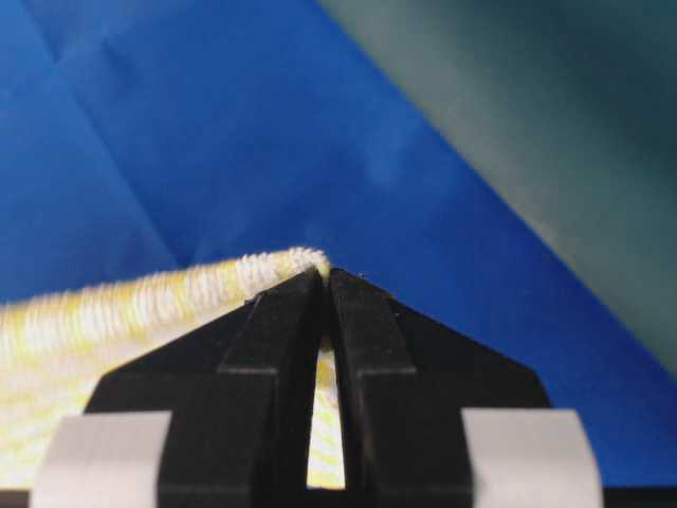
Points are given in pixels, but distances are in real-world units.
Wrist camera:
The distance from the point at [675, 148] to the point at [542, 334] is 105 mm.
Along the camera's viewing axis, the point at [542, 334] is 296 mm out.
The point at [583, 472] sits 70 mm from the camera.
